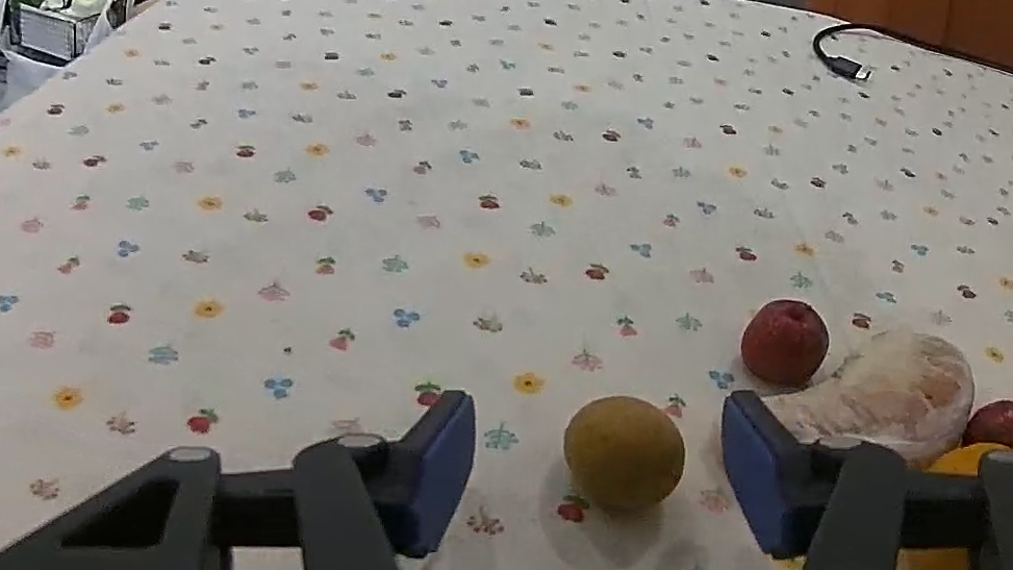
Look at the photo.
Q1. Suppose the round yellow-green fruit at (625,451) gets towed away from the red fruit at (787,339). Which side of the round yellow-green fruit at (625,451) is at the back, left or right?
A1. right

Q2. If you rotated the image a full 360 degrees, which side of the round yellow-green fruit at (625,451) would the red fruit at (787,339) be on, right or left?
A2. right

Q3. If you read the image row by row starting at the bottom edge, which of the round yellow-green fruit at (625,451) or the red fruit at (787,339) comes up first?
A3. the round yellow-green fruit

